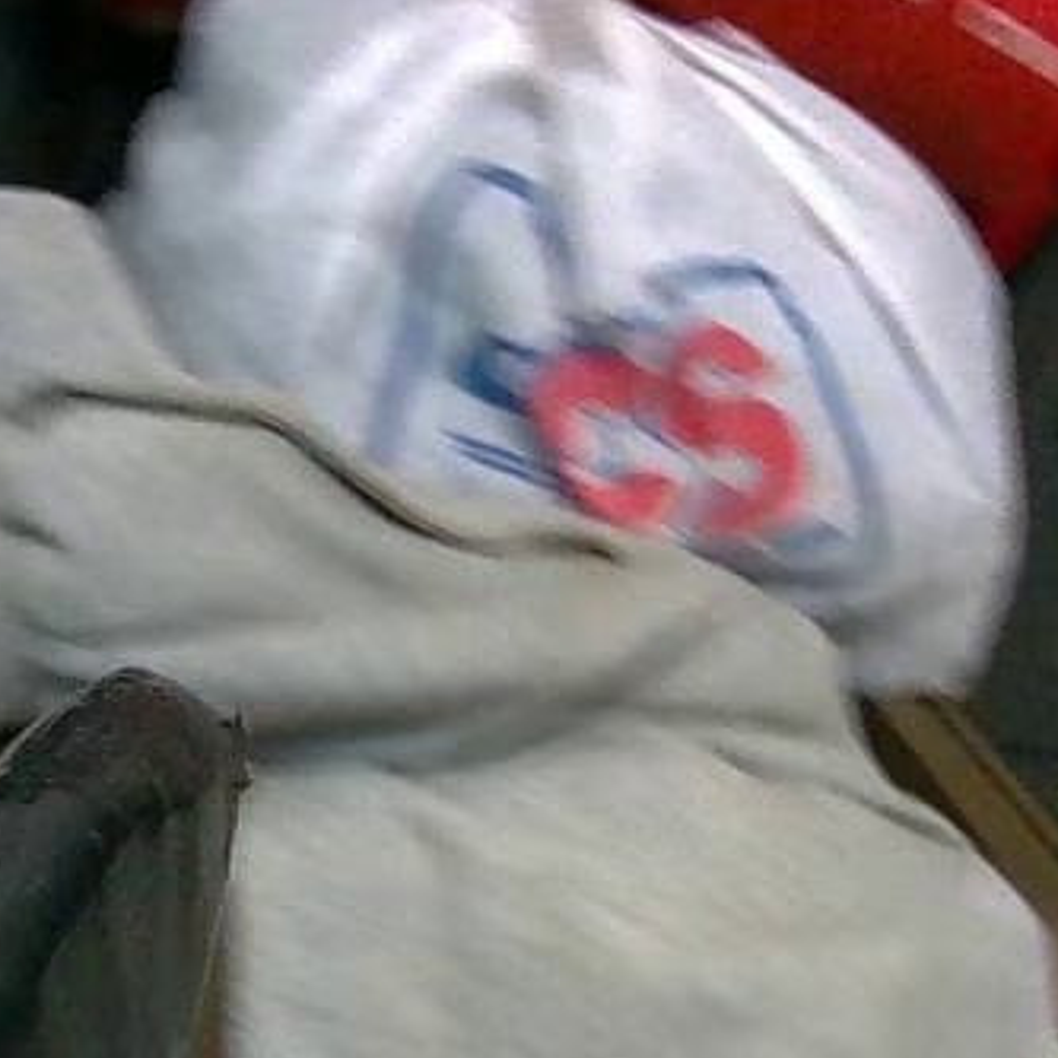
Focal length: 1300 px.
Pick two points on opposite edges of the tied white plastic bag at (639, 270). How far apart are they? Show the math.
Physical size ≈ 30.2 cm
Edges: (183, 62), (1012, 440)
Apparent size = √((1012 − 183)² + (440 − 62)²) = 911 px
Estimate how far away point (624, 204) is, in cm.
34.3
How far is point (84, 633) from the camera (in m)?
0.247
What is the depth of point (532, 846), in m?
0.280
